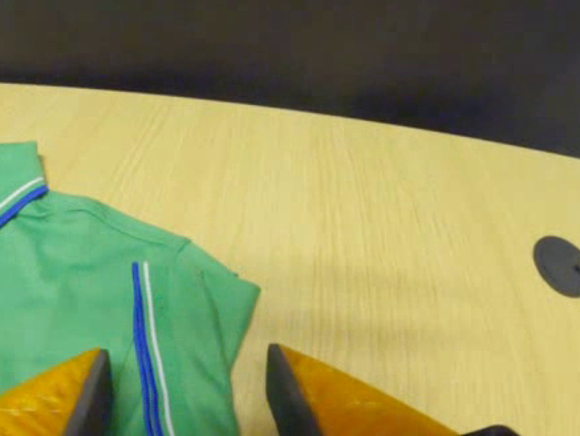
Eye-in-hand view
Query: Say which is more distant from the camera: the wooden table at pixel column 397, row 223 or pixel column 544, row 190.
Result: pixel column 544, row 190
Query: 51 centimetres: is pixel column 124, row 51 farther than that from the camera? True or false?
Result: False
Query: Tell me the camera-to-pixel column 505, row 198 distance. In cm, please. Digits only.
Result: 27.3
